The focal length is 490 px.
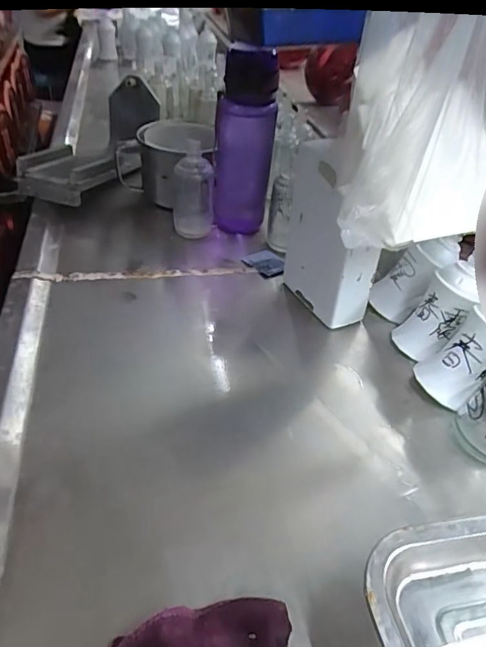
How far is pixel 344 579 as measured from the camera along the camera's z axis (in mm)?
514

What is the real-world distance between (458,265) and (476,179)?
0.118m

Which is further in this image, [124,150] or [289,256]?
[124,150]

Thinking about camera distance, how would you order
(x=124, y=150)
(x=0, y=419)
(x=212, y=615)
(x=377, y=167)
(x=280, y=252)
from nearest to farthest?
1. (x=212, y=615)
2. (x=377, y=167)
3. (x=0, y=419)
4. (x=280, y=252)
5. (x=124, y=150)

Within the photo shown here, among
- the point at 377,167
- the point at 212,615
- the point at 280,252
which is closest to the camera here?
the point at 212,615

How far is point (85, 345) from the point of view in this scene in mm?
526

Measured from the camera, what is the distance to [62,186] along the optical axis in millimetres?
707

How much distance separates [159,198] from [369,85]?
0.425 meters

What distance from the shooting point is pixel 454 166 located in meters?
0.371

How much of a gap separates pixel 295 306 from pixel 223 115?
0.905ft

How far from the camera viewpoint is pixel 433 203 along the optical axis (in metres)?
0.375

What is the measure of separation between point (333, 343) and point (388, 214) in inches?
9.09

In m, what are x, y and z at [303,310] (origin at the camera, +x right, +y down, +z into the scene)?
(0.069, -0.015, 0.567)

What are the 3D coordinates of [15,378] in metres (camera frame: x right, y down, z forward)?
(-0.203, 0.049, 0.441)

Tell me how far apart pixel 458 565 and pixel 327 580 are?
274 millimetres

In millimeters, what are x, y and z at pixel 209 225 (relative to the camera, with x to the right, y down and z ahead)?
(-46, -134, 679)

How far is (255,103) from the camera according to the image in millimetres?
654

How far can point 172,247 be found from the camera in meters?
0.683

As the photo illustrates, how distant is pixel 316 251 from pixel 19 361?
1.038 feet

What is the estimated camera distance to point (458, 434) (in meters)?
0.443

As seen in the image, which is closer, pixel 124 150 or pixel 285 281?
pixel 285 281

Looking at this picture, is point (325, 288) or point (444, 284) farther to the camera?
point (325, 288)

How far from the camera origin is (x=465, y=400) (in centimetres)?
44.2
